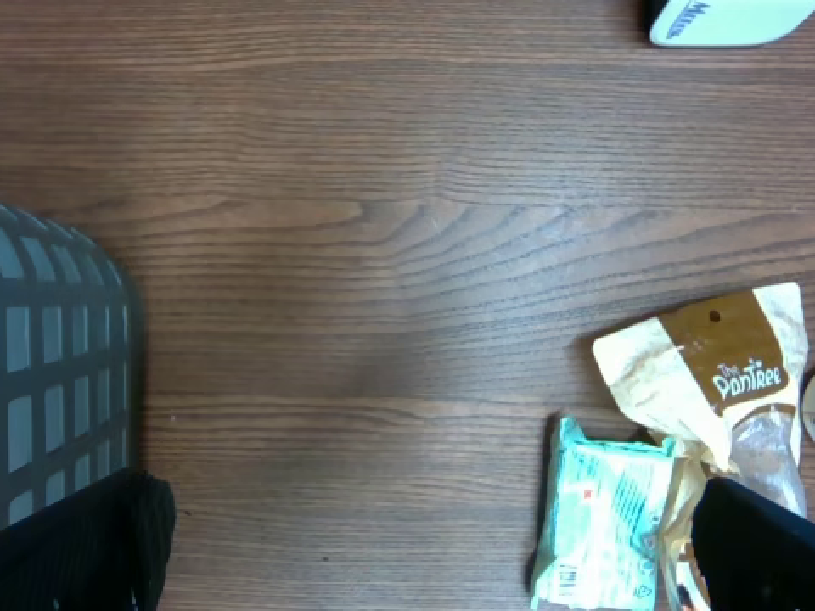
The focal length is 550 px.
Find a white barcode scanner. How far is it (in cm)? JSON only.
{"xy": [742, 26], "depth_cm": 31.9}
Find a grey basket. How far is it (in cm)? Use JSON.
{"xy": [11, 306], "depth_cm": 19.7}
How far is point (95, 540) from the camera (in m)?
0.078
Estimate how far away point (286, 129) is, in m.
0.342
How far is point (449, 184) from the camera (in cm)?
34.6
